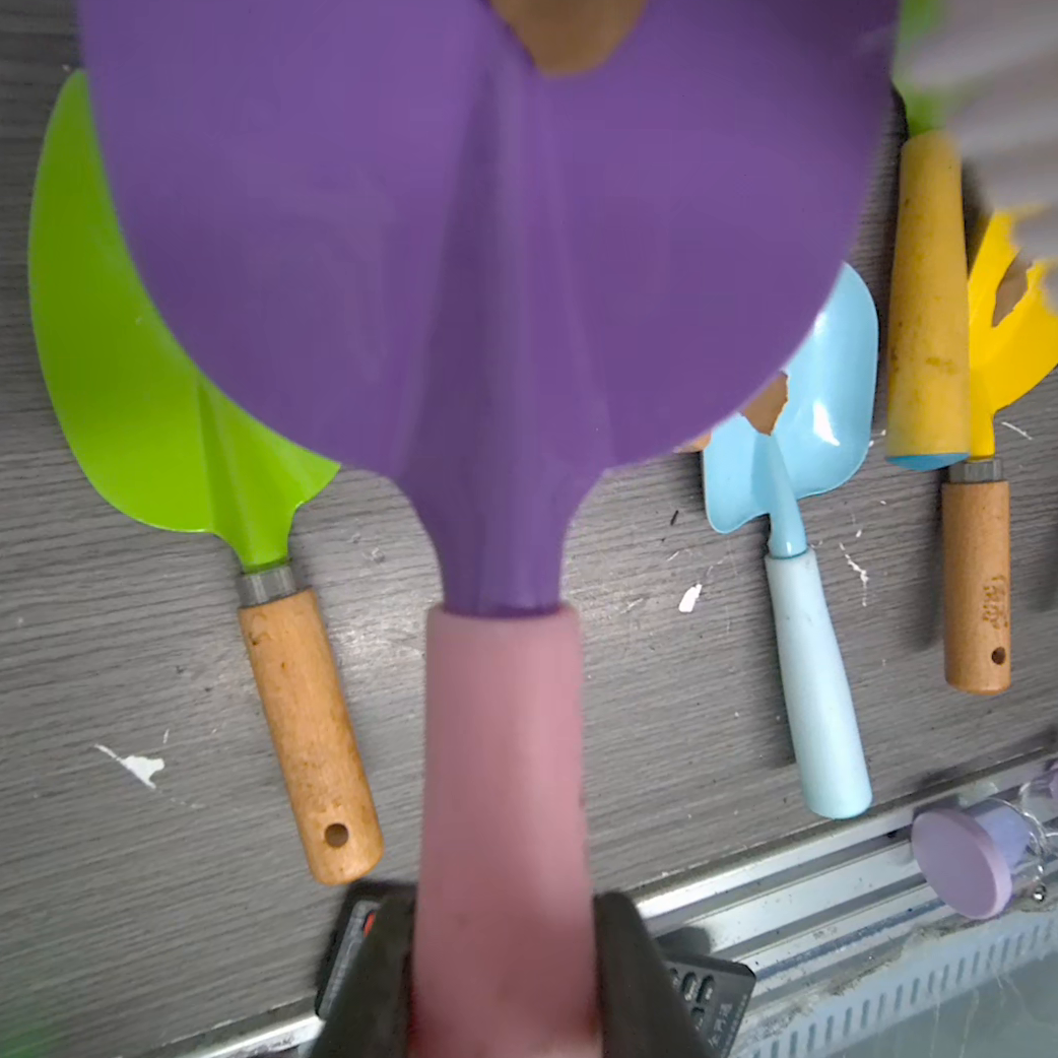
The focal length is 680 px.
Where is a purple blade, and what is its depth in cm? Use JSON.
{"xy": [491, 270], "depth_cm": 6.7}
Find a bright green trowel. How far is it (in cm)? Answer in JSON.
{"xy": [181, 461], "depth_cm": 17.6}
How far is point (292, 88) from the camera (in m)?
0.063
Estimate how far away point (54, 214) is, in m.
0.149
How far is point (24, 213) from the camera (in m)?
0.160
